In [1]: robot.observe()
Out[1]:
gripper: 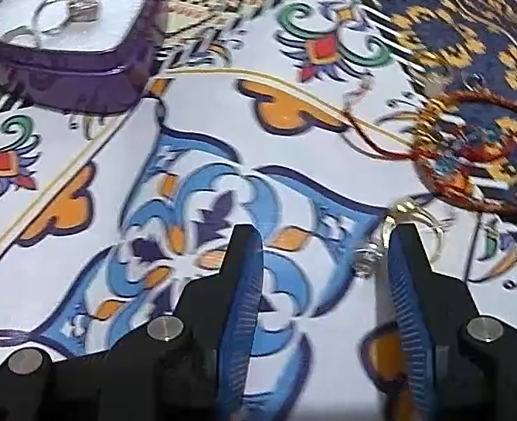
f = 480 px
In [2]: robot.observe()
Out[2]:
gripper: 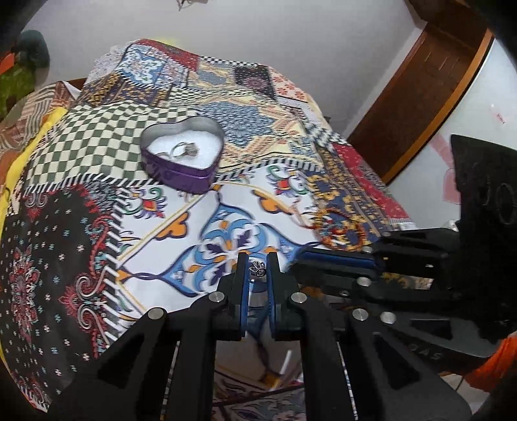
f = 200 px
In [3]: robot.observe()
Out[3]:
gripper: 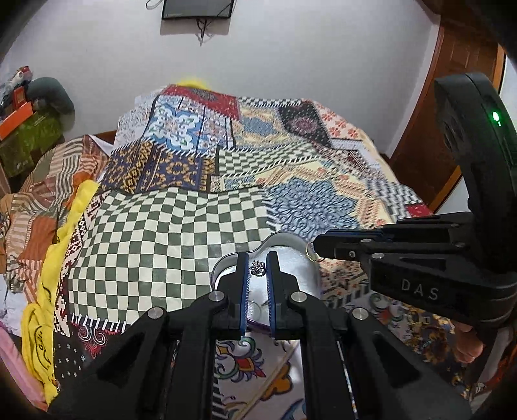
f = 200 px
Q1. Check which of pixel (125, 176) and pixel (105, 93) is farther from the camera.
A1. pixel (105, 93)

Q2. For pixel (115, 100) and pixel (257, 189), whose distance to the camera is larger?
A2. pixel (115, 100)

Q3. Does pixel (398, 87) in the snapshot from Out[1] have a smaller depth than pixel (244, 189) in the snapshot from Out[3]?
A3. yes

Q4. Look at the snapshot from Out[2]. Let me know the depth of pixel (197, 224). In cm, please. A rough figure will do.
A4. approximately 17cm

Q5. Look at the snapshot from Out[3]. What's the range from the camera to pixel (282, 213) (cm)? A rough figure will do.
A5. approximately 25cm

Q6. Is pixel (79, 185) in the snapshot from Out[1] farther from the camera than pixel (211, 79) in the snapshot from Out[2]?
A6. no

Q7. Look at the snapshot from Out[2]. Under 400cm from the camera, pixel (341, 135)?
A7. yes

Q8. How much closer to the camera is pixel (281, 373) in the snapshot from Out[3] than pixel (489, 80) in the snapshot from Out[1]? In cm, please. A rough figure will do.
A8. 5cm

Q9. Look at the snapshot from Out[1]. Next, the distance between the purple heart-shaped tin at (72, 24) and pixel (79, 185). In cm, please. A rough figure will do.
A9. approximately 7cm

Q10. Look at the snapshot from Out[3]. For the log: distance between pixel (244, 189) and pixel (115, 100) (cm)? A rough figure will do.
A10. approximately 132cm

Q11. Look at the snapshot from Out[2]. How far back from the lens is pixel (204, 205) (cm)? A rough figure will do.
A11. approximately 19cm

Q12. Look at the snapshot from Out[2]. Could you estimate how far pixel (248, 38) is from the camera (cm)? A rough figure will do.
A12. approximately 101cm

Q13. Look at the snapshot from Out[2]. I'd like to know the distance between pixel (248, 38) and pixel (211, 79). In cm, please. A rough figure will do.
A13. approximately 90cm

